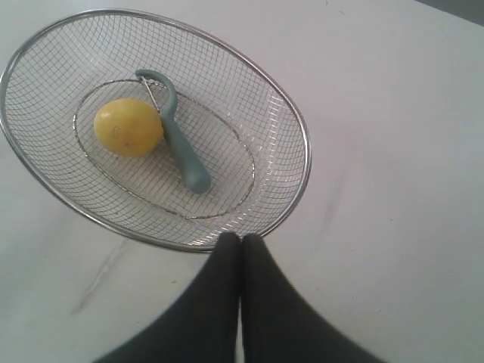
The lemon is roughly 63 millimeters across.
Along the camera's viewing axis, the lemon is 348 millimeters out.
